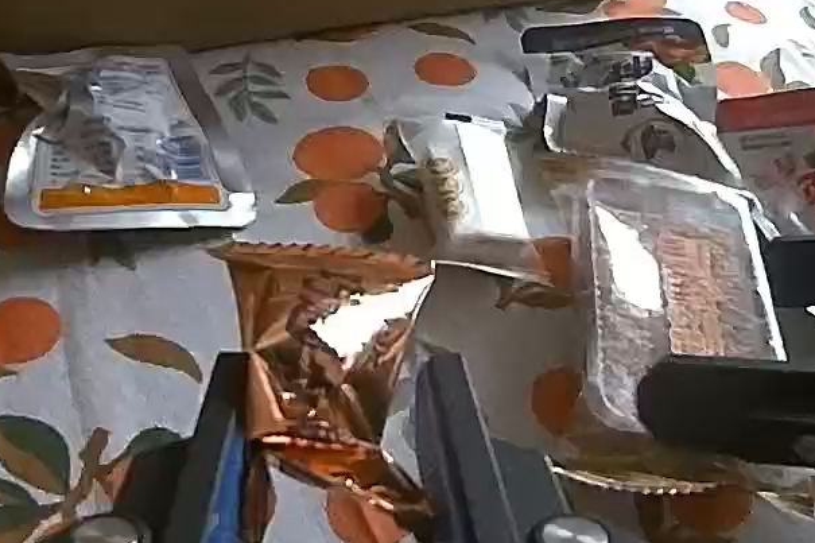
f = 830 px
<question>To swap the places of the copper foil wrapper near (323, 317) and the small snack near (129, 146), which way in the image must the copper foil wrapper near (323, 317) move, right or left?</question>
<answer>left</answer>
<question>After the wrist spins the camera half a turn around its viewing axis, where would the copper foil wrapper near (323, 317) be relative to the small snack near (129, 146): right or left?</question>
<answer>left</answer>
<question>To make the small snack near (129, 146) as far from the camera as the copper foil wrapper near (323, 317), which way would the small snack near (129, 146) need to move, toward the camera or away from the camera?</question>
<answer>toward the camera</answer>
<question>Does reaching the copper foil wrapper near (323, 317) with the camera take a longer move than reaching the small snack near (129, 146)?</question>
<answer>no</answer>
